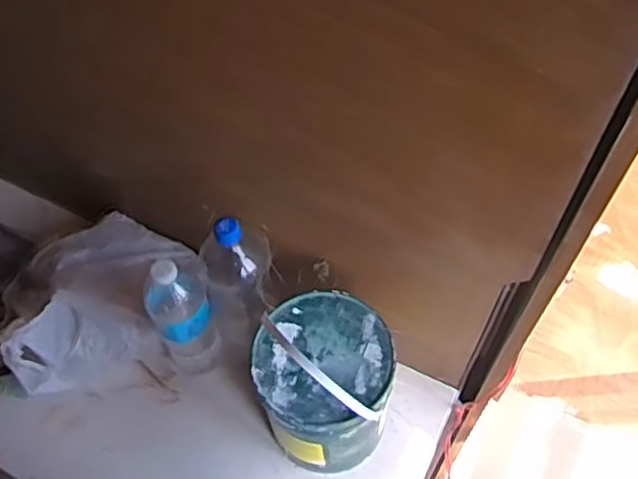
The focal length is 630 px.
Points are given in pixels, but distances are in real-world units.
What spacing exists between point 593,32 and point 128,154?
2.128ft

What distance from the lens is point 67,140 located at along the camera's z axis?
36.88 inches

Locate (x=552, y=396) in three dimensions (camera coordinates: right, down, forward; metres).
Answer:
(0.601, 0.406, 1.640)

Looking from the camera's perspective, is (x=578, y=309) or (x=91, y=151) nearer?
(x=91, y=151)

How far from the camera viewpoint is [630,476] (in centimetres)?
156.3

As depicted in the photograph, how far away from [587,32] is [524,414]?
140.2 centimetres

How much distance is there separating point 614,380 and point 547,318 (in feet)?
0.879

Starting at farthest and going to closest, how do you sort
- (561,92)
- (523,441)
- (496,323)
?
(523,441), (496,323), (561,92)

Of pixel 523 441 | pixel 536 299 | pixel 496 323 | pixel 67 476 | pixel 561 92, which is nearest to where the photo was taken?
pixel 561 92

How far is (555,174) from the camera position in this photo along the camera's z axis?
1.756ft

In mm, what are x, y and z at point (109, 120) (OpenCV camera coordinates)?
(-285, -162, 862)

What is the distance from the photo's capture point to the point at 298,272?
833 mm

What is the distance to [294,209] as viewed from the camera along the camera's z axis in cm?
81.0

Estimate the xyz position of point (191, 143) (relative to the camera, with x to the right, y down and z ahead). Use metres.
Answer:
(-0.165, -0.124, 0.818)

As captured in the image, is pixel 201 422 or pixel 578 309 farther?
pixel 578 309

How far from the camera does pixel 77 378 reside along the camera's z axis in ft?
2.943

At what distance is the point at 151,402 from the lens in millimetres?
918

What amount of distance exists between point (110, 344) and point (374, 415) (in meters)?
0.416

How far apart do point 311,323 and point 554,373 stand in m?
0.997

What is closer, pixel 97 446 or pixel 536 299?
pixel 536 299

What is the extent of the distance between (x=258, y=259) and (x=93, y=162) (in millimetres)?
337

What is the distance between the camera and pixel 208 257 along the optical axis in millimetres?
777

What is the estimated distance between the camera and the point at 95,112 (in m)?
0.862
